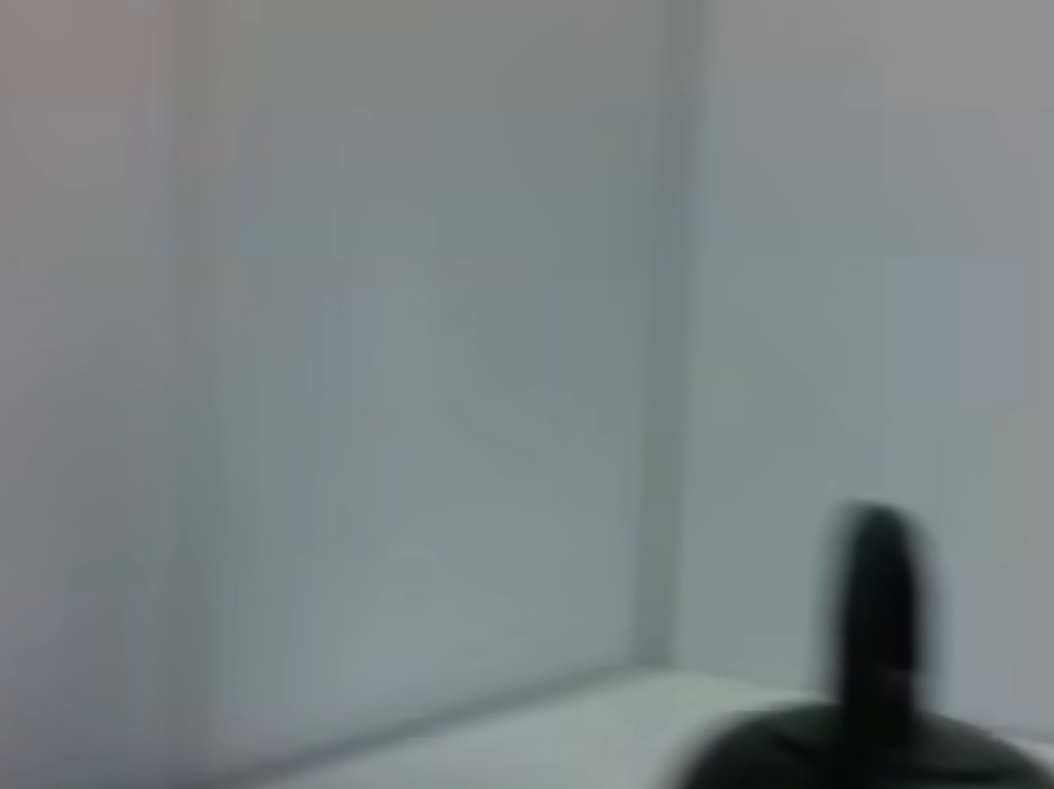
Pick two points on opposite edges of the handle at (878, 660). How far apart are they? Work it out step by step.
Real size ≈ 6.8 cm
Endpoints: (875, 743), (884, 507)
Size in the image = √((884 - 875)² + (743 - 507)²) = 236 px
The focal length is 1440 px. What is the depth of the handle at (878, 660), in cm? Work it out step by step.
Distance = focal length × real size / size in the image = 1440 × 6.8 / 236 = 41.5 cm
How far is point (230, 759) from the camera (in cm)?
63.6
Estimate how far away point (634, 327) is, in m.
0.862
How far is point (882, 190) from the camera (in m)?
0.830
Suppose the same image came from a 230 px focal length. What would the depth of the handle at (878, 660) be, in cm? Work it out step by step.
Distance = focal length × real size / size in the image = 230 × 6.8 / 236 = 6.6 cm
